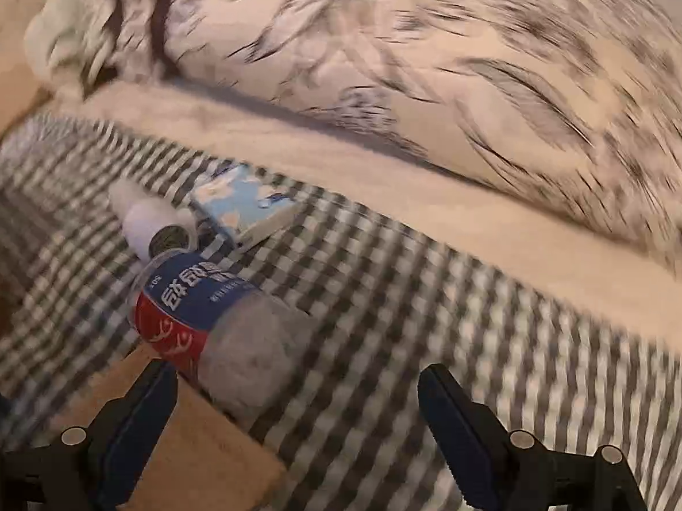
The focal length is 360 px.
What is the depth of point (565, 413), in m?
0.16
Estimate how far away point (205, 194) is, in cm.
26.2
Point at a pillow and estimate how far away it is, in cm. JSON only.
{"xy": [479, 47], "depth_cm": 20.1}
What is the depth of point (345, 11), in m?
0.22
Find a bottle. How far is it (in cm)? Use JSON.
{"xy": [227, 335], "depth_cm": 15.4}
